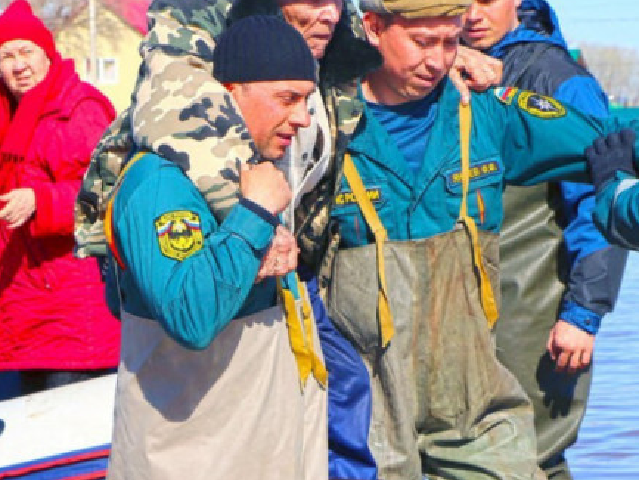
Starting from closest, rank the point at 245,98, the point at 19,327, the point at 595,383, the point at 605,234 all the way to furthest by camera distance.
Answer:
the point at 245,98 < the point at 605,234 < the point at 19,327 < the point at 595,383

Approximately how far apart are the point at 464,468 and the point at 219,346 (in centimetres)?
109

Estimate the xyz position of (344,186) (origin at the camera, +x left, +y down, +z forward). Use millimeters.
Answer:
(-61, -129, 4022)

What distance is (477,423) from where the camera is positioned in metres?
4.09

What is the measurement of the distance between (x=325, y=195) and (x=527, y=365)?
102cm

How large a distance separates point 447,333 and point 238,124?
1.11m

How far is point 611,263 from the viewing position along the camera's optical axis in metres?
4.53

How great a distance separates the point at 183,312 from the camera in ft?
9.73

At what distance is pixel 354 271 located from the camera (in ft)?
13.2

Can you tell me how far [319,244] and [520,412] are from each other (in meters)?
0.68

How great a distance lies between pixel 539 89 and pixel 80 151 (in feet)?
5.18

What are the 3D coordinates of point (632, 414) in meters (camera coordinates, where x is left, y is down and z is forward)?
(-1.63, 0.91, 8.61)

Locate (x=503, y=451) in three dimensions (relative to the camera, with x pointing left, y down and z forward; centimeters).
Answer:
(-45, 52, 408)

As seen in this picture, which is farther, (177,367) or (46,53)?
(46,53)

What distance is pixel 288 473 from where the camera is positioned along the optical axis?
131 inches

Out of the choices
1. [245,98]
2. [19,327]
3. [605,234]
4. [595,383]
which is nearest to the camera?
[245,98]

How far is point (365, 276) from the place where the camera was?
13.1 feet

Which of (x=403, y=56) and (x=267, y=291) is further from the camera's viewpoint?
(x=403, y=56)

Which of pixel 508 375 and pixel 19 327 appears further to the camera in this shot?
pixel 19 327

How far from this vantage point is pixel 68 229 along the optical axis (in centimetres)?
527

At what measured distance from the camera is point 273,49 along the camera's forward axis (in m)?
3.18

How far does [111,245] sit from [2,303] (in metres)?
2.41

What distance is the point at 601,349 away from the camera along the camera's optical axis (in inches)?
450
